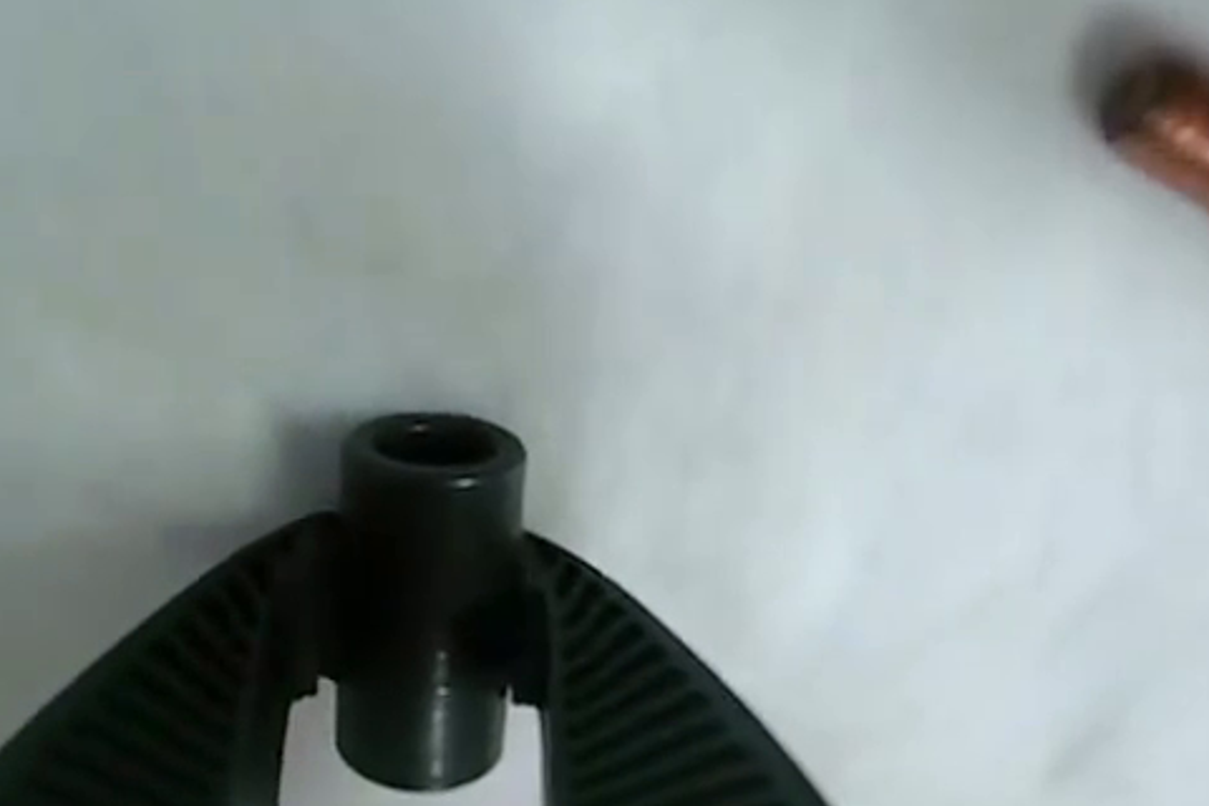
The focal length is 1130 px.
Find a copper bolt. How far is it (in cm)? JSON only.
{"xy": [1177, 129], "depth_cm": 11.3}
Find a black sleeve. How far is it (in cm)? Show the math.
Pixel: (434, 610)
Endpoints: (423, 790), (440, 415)
Apparent span = √((440 - 423)² + (790 - 415)²) = 375 px
Actual span ≈ 4.2 cm
Depth = focal length · actual span / apparent span = 1130 · 4.2 / 375 = 12.7 cm
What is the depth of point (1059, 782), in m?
0.149
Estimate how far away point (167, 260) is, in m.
0.131
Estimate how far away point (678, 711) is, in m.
0.097
